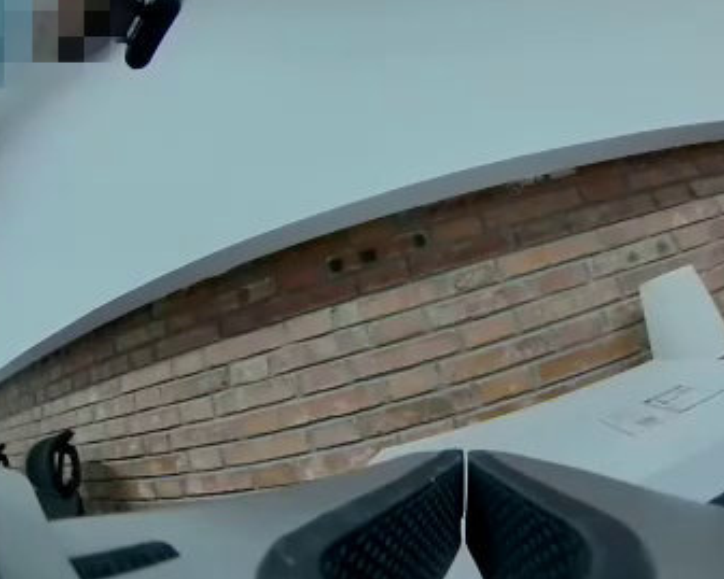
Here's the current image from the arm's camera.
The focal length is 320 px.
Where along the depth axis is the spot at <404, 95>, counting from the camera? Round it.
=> About 64 centimetres.
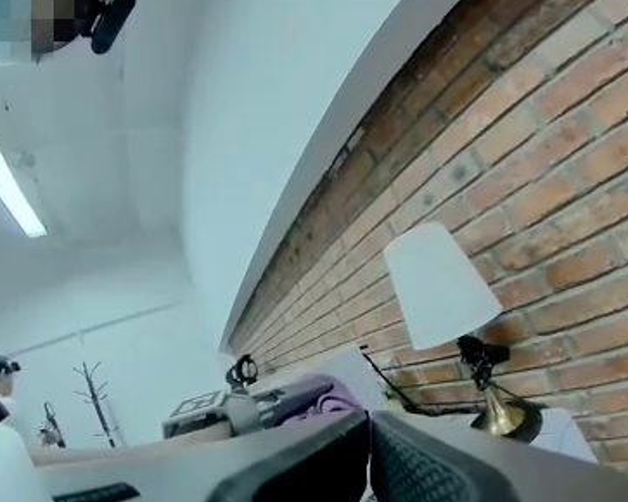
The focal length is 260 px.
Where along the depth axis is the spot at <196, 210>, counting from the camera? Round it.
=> About 191 centimetres.
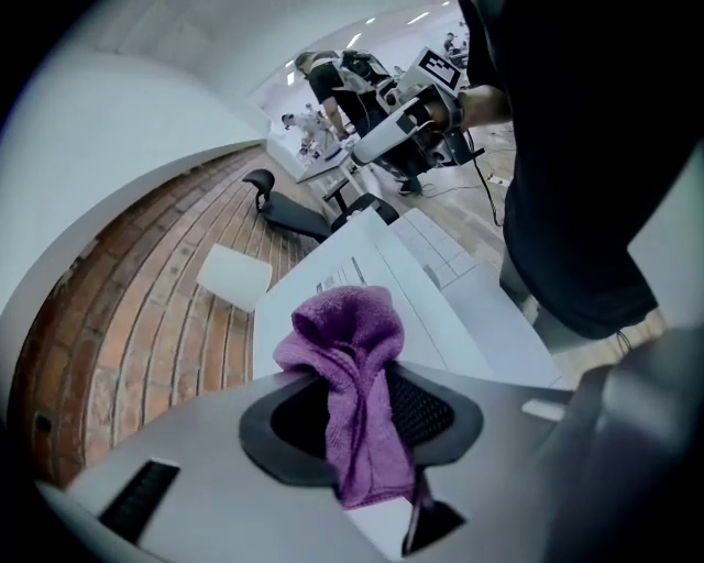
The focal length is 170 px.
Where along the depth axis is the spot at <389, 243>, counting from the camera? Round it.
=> About 18 centimetres.
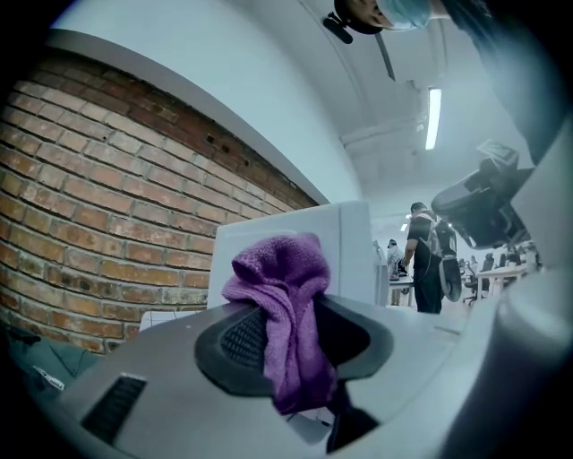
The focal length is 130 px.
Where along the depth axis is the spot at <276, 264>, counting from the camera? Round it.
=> About 10 centimetres.
